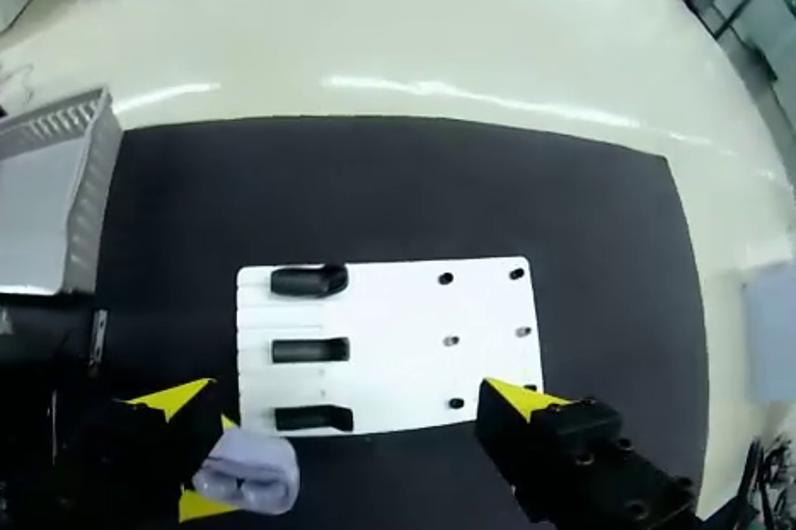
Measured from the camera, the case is 13.3 centimeters away.
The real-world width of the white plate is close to 15.9 centimeters.
